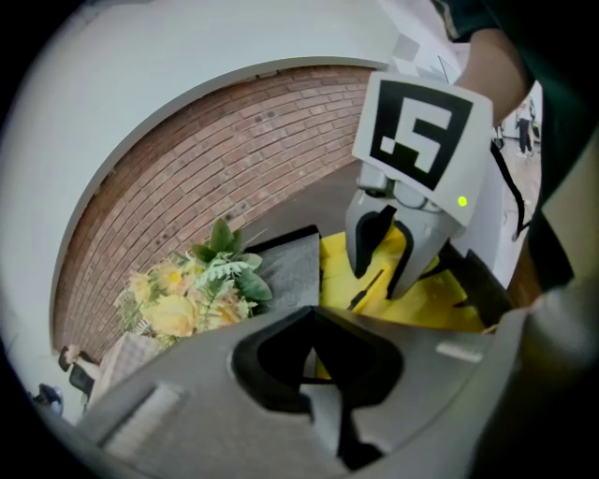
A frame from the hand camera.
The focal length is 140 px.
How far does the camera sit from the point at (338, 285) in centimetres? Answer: 20.3 cm
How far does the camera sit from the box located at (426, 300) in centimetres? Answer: 12.7 cm
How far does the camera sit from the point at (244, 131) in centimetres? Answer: 56.7 cm
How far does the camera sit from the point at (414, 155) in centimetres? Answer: 6.3 cm
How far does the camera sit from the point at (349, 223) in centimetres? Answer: 16.7 cm
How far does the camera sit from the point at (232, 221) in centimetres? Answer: 69.5 cm
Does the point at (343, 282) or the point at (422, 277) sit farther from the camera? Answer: the point at (343, 282)
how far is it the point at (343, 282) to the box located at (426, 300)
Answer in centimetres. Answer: 11.4 cm
